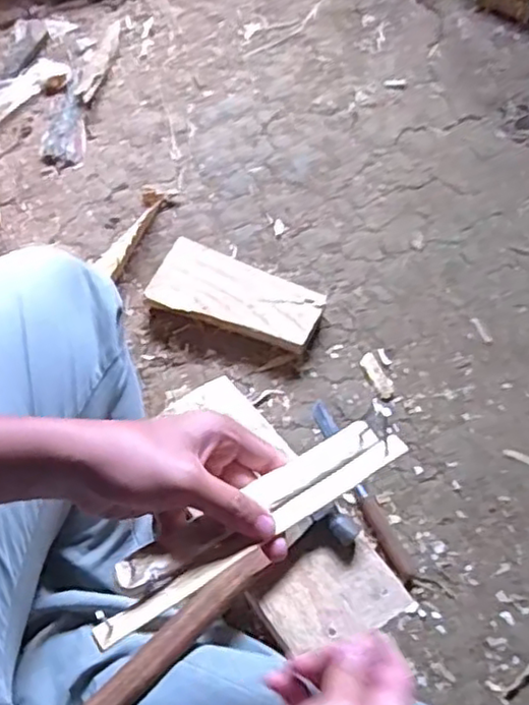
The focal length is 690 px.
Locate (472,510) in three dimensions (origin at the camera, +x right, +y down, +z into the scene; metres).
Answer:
(0.221, 0.179, 0.792)

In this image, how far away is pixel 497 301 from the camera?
924 millimetres

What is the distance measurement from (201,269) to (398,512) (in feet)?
1.173

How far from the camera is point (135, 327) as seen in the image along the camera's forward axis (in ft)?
2.753

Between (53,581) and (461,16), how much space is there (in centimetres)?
98.4

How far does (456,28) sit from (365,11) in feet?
0.433

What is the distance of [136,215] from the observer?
903 mm

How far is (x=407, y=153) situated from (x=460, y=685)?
0.667m

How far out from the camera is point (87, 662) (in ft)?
1.818

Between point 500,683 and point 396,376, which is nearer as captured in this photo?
point 500,683

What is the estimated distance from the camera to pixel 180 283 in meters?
0.823

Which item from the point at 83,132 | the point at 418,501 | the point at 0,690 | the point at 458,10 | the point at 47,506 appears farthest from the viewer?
the point at 458,10

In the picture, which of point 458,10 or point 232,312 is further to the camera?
point 458,10

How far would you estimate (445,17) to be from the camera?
3.656 ft

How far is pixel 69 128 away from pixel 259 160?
0.263m

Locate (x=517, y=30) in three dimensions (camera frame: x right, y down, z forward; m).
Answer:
(0.349, -0.454, 1.125)

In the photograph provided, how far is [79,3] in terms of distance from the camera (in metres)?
1.045

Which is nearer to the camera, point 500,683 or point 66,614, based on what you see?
point 66,614

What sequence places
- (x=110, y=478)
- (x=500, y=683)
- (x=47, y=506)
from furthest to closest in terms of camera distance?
(x=500, y=683) > (x=47, y=506) > (x=110, y=478)

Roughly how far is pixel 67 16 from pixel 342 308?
602mm

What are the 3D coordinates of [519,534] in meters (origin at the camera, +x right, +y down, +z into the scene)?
(0.269, 0.204, 0.789)

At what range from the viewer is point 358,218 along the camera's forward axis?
939 millimetres

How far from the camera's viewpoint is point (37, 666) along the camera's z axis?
0.551 meters
